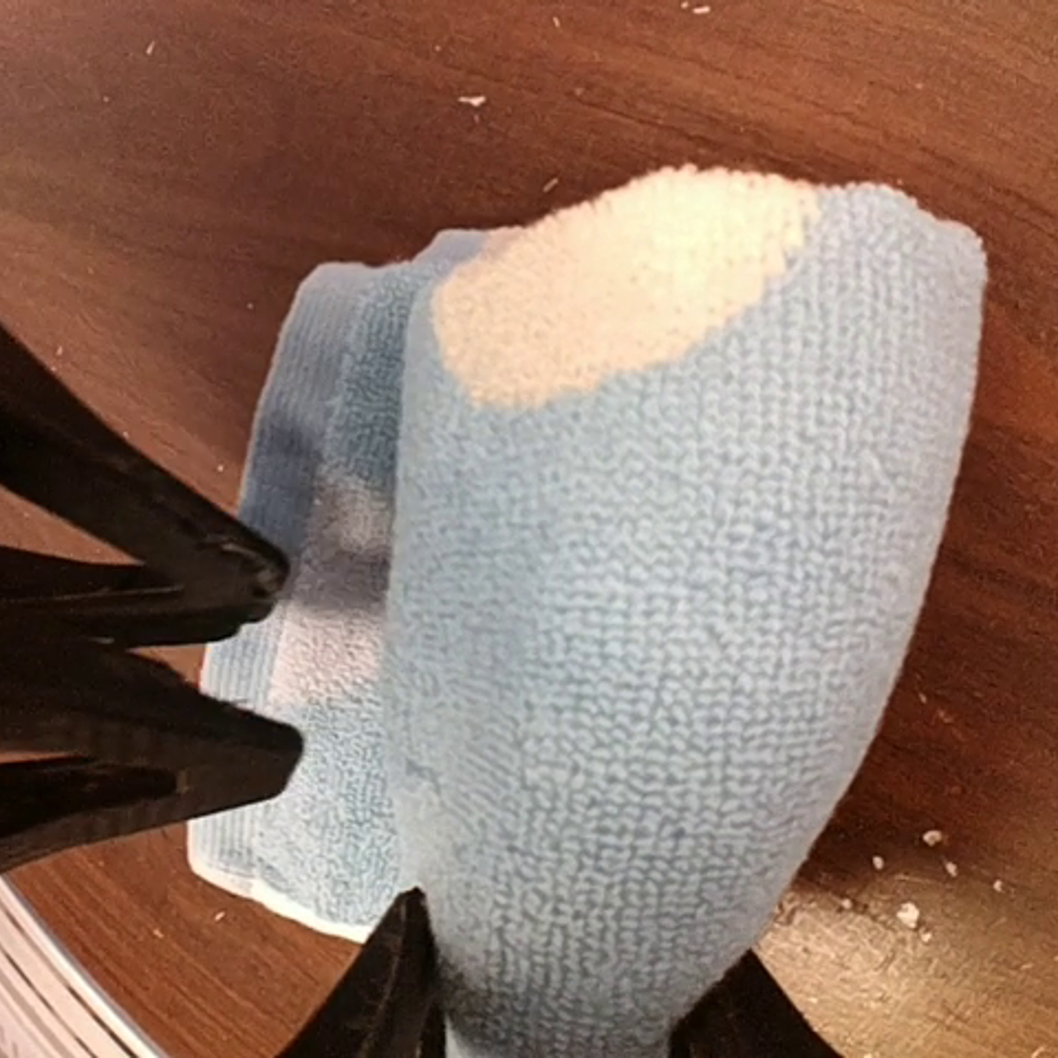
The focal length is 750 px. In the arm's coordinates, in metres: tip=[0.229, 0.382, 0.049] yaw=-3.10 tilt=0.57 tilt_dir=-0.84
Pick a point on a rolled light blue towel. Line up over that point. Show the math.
Rolled light blue towel: pixel (662, 618)
Spot straight below the gripper: (552, 924)
Offset right in the image ~ 0.021 m
Offset up in the image ~ 0.047 m
Image right, in the arm's axes = (cos(yaw), sin(yaw)) = (cos(-3.10), sin(-3.10)) = (-0.999, -0.042)
Image up, in the arm's axes = (-sin(yaw), cos(yaw)) = (0.042, -0.999)
Move = offset right * image right + offset up * image up = 0.021 * (-0.999, -0.042) + 0.047 * (0.042, -0.999) = (-0.019, -0.048) m
New position = tip + move = (0.229, 0.382) + (-0.019, -0.048) = (0.210, 0.334) m
Distance to move = sqrt((-0.019)**2 + (-0.048)**2) = 0.052 m
Lined up before the move (within 0.02 m)? 0.052 >= 0.02, so no
